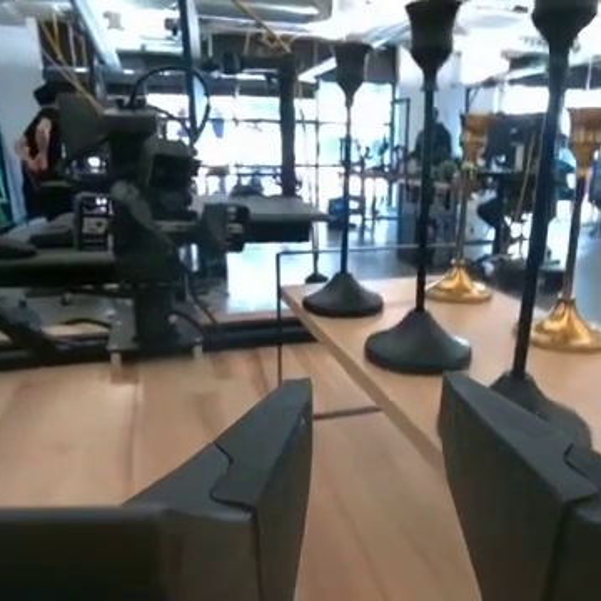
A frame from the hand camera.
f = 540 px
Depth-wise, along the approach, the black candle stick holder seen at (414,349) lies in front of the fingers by 8.0 in.
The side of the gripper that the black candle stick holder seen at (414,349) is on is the right.
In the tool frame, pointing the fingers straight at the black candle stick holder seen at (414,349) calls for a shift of 1.6 in to the right and 3.4 in down.
